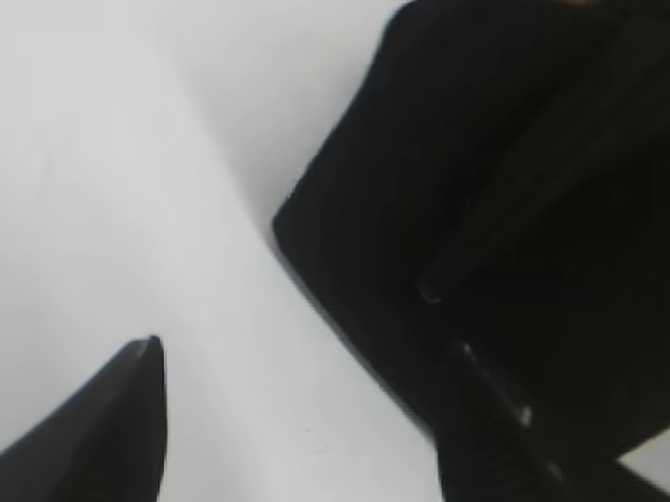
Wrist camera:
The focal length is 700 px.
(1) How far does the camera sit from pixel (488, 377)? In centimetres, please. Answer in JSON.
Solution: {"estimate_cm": 10.7}
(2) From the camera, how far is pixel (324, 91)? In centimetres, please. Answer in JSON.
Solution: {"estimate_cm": 36.2}
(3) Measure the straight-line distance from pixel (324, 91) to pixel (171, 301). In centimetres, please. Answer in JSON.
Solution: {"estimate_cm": 13.6}
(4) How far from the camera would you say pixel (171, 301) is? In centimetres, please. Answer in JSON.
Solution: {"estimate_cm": 31.0}
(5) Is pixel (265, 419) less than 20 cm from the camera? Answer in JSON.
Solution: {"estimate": false}
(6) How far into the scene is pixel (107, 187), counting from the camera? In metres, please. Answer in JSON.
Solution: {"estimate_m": 0.324}
